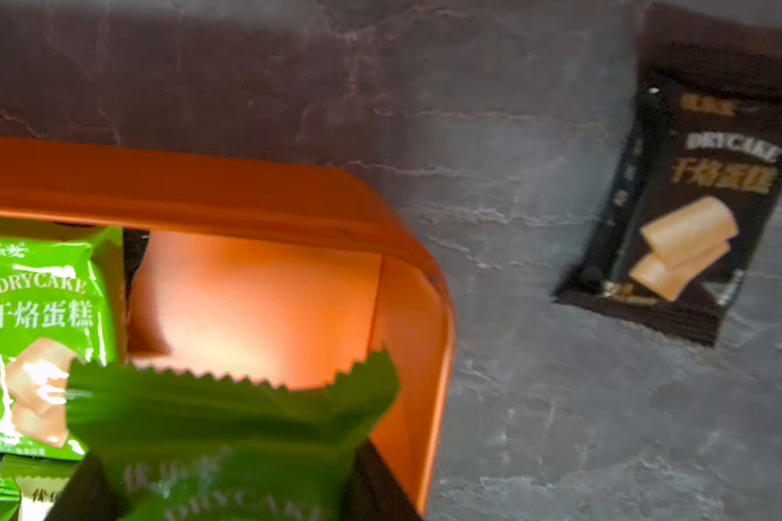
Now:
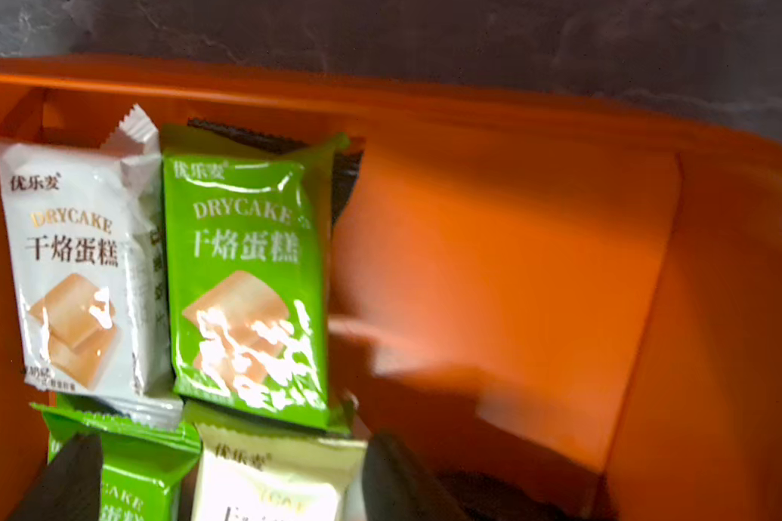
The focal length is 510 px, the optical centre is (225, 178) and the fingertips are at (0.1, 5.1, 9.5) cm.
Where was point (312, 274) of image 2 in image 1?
[108, 334]
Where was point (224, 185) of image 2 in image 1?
[22, 262]
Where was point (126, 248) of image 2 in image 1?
out of view
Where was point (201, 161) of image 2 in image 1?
out of view
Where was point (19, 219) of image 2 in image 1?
out of view
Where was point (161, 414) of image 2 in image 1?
out of view
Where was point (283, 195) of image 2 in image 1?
[77, 269]
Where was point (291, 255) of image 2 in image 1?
[88, 320]
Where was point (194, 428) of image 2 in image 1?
[12, 480]
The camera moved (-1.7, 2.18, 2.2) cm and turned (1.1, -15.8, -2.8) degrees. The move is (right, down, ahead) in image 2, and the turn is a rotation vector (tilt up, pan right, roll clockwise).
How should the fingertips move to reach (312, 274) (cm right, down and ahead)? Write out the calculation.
Match in image 1: (108, 334)
Lens distortion: small
With the camera's turn undone = (108, 334) rotated by (-1.1, 15.8, 2.8) degrees = (243, 338)
Parallax in x = 243 − 312 = -69 px
Pixels from centre = 243 − 225 = 18 px
Depth = (focal length × move right − pixels from centre × move ahead) / parallax = (510 × (-1.7) − 18 × 2.2) / (-69) = (-867 − 39.6) / (-69) = -906.6 / (-69) = 13.1 cm
Right of the camera ≈ 2.2 cm
Down from the camera ≈ 2.3 cm
From the fingertips = (right, down, depth) − fingertips = (2.2, 2.3, 13.1) − (0.1, 5.1, 9.5) = (2.1, -2.8, 3.6) cm
Between the fingers? no
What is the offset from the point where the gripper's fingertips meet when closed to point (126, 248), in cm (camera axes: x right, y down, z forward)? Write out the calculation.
Match in image 1: out of view, so can't triangulate
Depth by eye ≈ 14.2 cm
Right of the camera ≈ -2.8 cm
Down from the camera ≈ 1.8 cm
From the fingertips = (right, down, depth) − fingertips = (-2.8, 1.8, 14.2) − (0.1, 5.1, 9.5) = (-2.9, -3.3, 4.7) cm
Between the fingers? no
